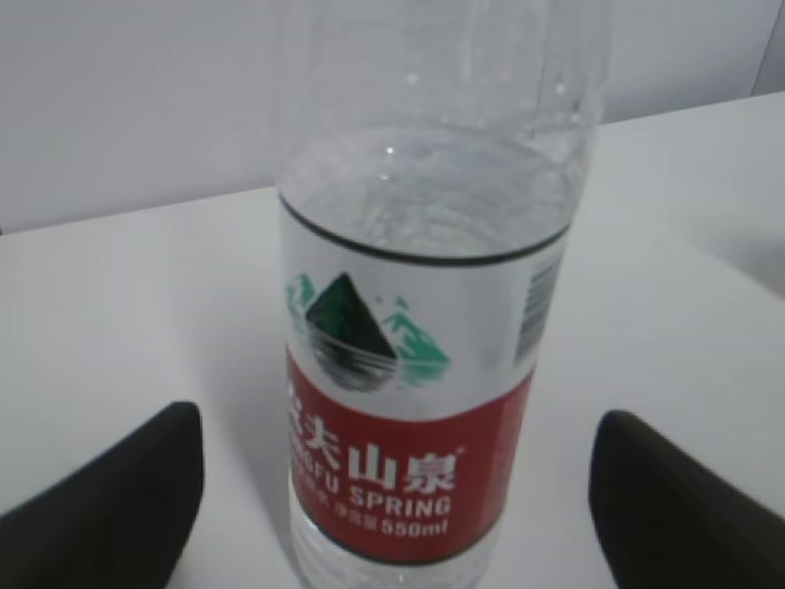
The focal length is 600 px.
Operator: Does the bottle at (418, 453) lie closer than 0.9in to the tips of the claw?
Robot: yes
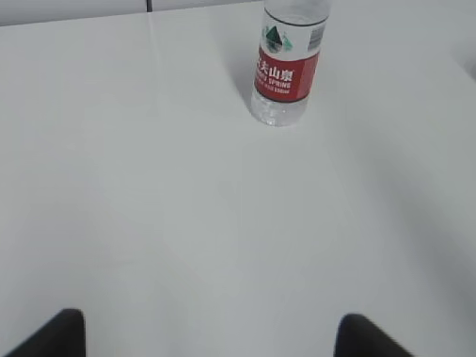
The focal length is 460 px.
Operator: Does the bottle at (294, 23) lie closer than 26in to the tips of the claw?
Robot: yes
